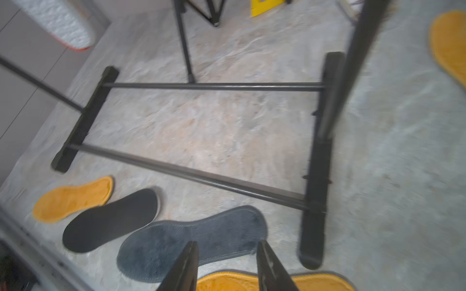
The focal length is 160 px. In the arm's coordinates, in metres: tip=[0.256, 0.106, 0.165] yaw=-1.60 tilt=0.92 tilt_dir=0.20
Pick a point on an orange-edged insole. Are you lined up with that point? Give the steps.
Orange-edged insole: at (222, 281)
Where the gripper would land if lowered straight down: (259, 239)
Error right in the picture ≈ -0.055 m
Error up in the picture ≈ -0.050 m
Picture right, in the arm's axes = (cos(yaw), sin(yaw)) = (cos(-1.60), sin(-1.60)) = (-0.029, -1.000)
Picture up, in the arm's axes = (-sin(yaw), cos(yaw)) = (1.000, -0.029)
Move = error right · picture right + error up · picture up = -0.055 · (-0.029, -1.000) + (-0.050) · (1.000, -0.029) = (-0.048, 0.056) m
Target = tip + move = (0.256, 0.106) + (-0.048, 0.056) = (0.208, 0.162) m
Length of the move = √((-0.048)² + 0.056²) = 0.074 m
Lined up (within 0.02 m)? 0.074 ≥ 0.02, so no
